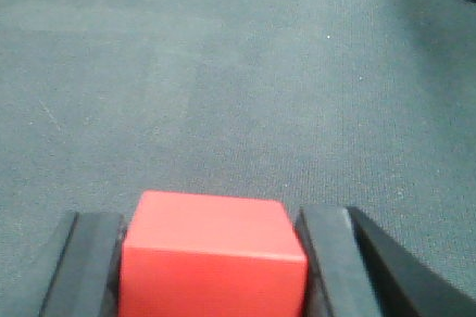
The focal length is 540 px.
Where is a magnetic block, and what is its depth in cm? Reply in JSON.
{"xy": [212, 274], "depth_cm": 9.2}
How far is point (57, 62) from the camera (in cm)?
56.9
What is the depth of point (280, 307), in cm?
9.4
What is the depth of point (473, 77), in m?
0.561
